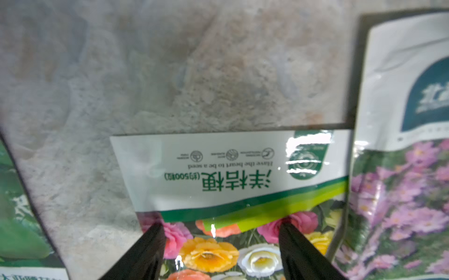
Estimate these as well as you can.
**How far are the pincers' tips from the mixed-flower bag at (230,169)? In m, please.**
0.043 m

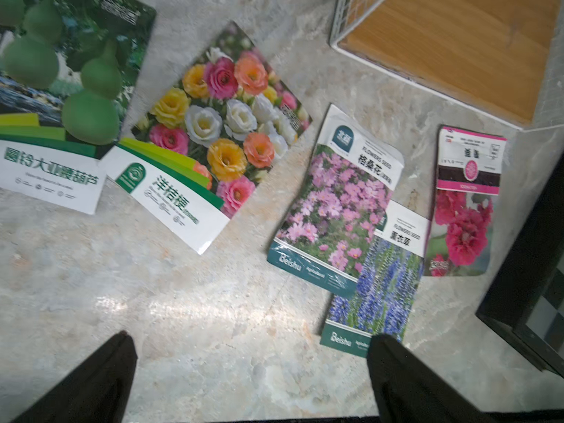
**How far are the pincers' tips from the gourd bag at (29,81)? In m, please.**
0.251 m

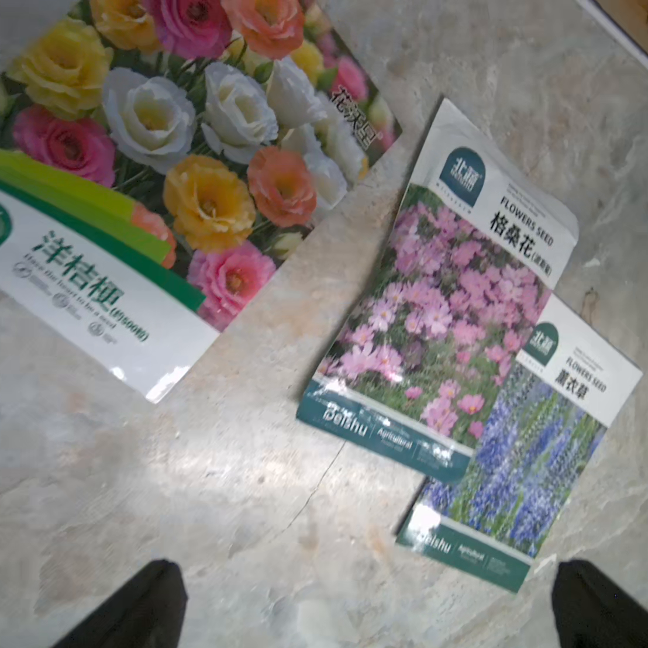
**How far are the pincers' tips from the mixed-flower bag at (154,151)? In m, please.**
0.174 m

